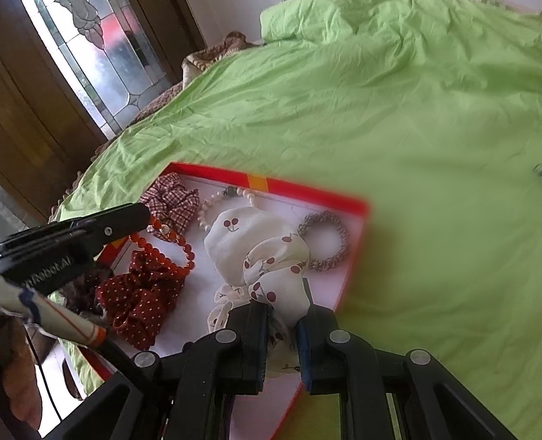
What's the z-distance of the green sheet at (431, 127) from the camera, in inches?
11.6 inches.

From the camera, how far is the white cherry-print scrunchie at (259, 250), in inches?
4.2 inches.

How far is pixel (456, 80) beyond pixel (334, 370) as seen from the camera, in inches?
9.9 inches.

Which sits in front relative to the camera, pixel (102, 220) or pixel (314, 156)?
Pixel (102, 220).

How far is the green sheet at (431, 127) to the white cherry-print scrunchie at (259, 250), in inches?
12.7 inches.

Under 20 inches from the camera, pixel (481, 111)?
Yes.

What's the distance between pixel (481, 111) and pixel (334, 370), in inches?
16.4 inches.

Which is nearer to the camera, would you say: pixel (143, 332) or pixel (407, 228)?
Pixel (143, 332).

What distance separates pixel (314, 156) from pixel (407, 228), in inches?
5.8 inches.

